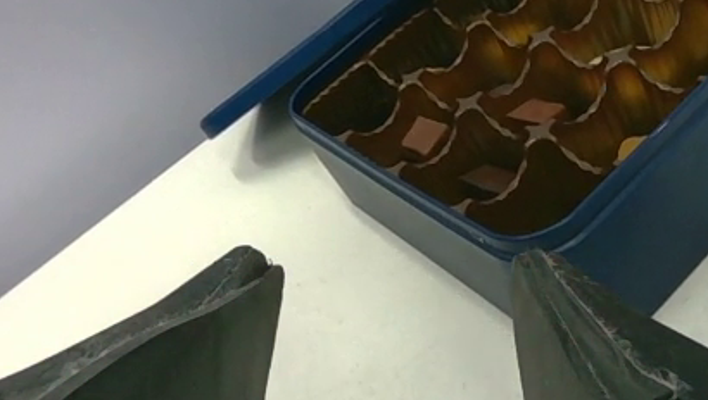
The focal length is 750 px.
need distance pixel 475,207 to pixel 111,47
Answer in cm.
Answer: Looks like 34.6 centimetres.
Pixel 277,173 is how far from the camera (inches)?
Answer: Pixel 277,173 sits about 17.1 inches away.
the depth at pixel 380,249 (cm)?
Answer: Roughly 34.1 centimetres.
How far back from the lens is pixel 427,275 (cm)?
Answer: It's about 31.4 centimetres away.
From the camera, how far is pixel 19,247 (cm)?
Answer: Approximately 54.6 centimetres.
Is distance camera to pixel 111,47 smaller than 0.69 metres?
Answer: yes
